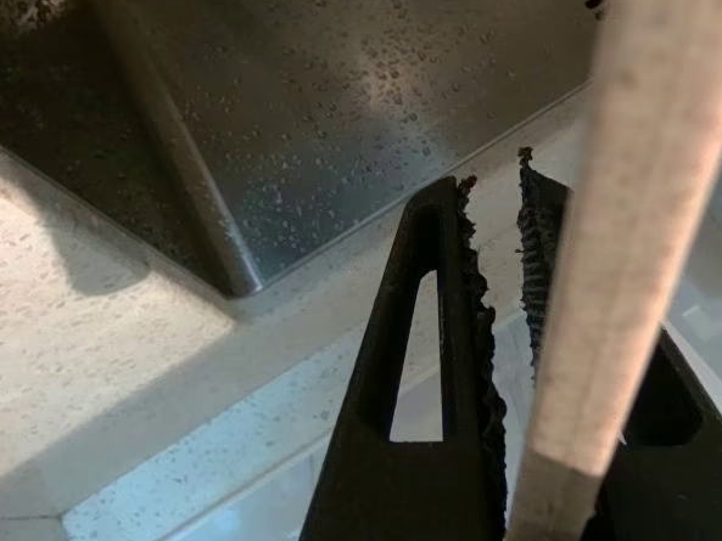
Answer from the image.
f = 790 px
- depth of point 68,5: 37 centimeters
- depth at point 340,281: 39 centimeters
- range point 185,190 to point 68,5: 10 centimeters
- sensor-to-point 375,203 distance: 39 centimeters
- point 139,219 z-depth: 30 centimeters
- depth reading for point 185,190: 39 centimeters
- distance from camera to point 139,34: 41 centimeters
- point 326,165 depth (from camera): 39 centimeters
